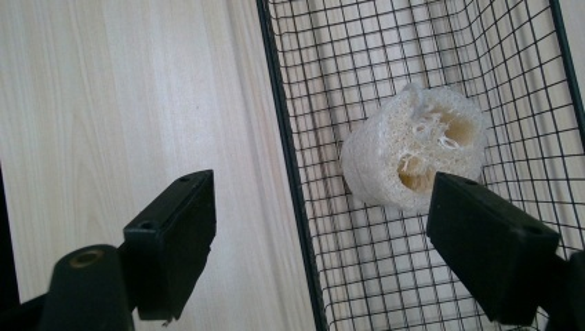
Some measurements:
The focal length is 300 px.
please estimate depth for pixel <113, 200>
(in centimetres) I'd say 24 cm.
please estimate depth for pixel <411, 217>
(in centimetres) I'd say 22 cm.
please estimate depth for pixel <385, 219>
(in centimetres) I'd say 22 cm.
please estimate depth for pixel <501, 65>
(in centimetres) I'd say 22 cm.
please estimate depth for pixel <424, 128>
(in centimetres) I'd say 14 cm.
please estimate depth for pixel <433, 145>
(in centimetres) I'd say 14 cm.
